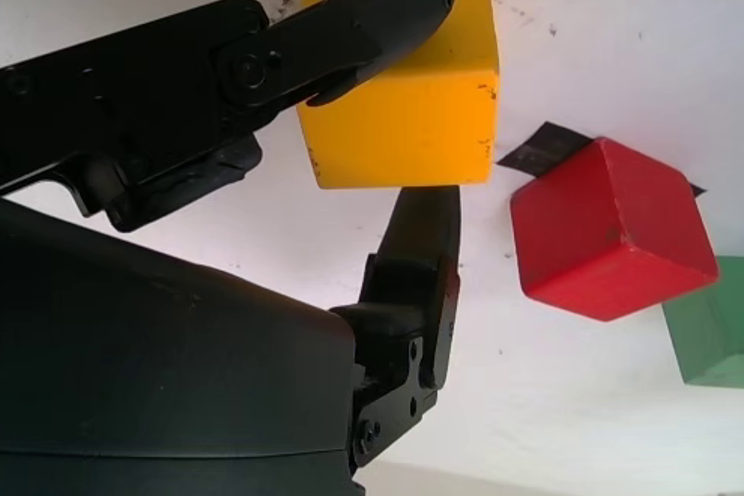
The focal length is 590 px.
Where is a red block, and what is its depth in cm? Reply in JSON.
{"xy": [612, 241], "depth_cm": 19.1}
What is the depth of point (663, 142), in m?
0.216
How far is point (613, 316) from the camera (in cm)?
23.0
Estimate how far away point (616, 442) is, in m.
0.560
